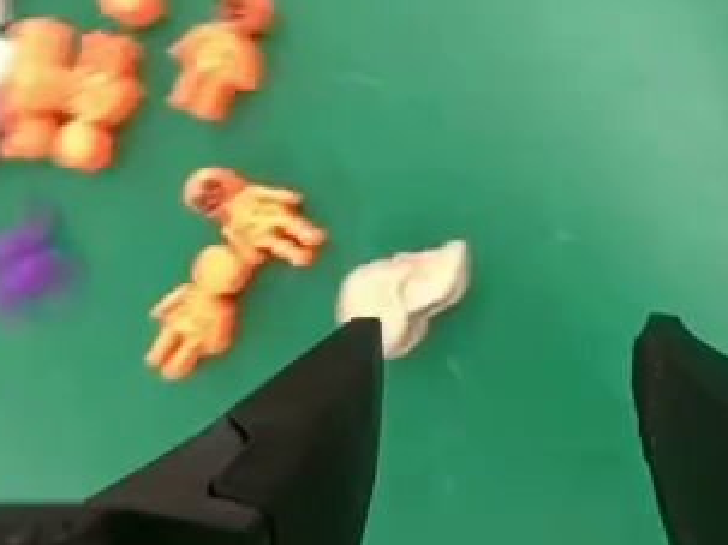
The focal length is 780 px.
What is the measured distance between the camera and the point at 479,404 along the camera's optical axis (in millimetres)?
178

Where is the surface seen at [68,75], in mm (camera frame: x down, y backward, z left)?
(-51, -206, 76)

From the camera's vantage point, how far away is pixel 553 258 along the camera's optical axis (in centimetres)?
17.3

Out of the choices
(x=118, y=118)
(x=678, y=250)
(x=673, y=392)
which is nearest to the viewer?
(x=673, y=392)

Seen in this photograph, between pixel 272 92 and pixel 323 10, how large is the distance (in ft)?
0.078

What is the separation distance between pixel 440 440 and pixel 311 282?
0.049m

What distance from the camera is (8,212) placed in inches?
8.53

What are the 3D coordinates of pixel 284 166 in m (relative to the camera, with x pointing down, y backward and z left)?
(-0.026, -0.194, 0.019)

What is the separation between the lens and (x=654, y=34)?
0.168 metres

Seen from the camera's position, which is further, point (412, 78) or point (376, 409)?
point (412, 78)

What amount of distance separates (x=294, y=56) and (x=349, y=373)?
0.127 meters

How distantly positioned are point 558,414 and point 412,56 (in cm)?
9.0

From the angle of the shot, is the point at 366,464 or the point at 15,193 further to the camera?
the point at 15,193

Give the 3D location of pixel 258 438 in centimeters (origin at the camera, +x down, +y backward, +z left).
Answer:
(1.5, -7.1, 0.9)

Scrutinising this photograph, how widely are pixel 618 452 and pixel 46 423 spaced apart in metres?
0.143

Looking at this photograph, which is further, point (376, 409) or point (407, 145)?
point (407, 145)

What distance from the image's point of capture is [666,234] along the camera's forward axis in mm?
166

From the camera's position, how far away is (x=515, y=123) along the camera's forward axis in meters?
0.177

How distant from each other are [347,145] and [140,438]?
0.294 ft

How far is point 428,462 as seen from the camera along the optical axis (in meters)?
0.181

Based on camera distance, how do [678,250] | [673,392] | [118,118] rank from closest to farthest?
1. [673,392]
2. [678,250]
3. [118,118]

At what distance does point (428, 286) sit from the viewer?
17.5 cm

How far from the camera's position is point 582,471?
0.560 ft
